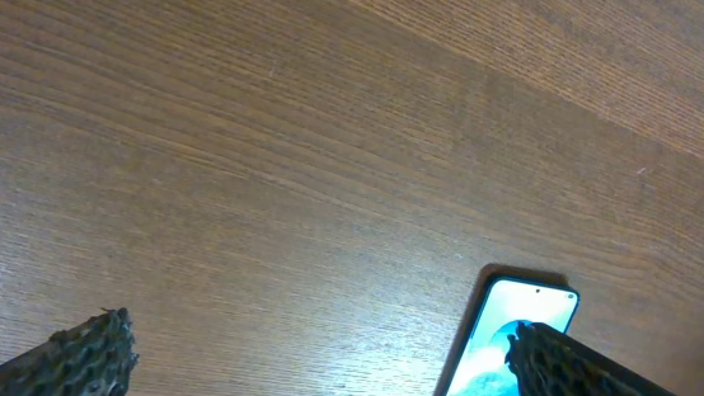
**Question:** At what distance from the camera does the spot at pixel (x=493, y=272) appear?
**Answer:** 288 millimetres

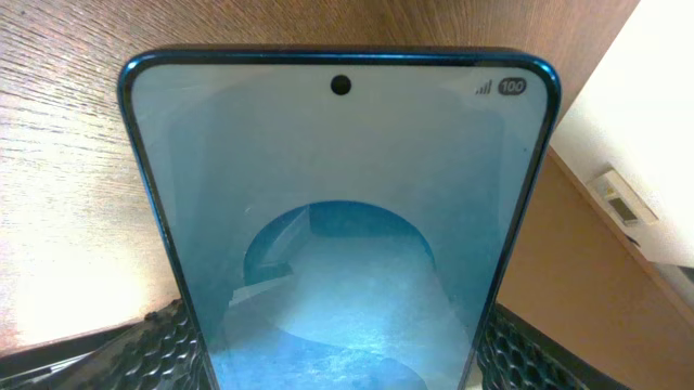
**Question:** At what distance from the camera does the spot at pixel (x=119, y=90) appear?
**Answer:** 61 millimetres

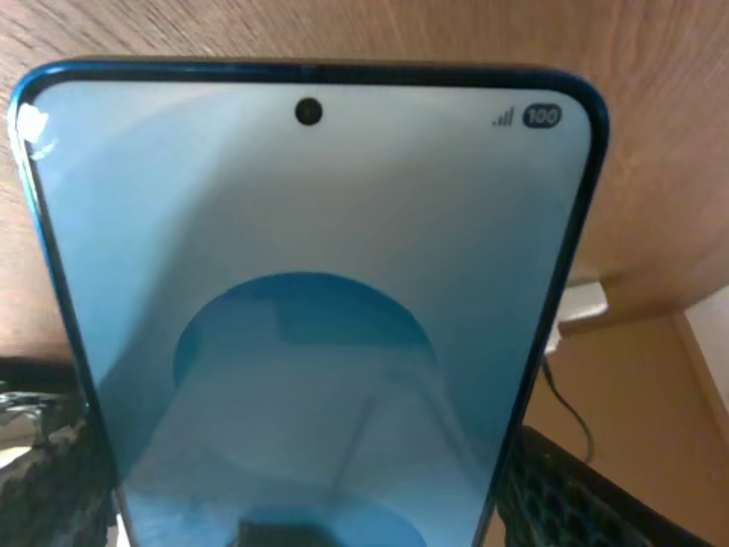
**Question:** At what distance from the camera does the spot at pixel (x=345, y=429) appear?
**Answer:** 87 millimetres

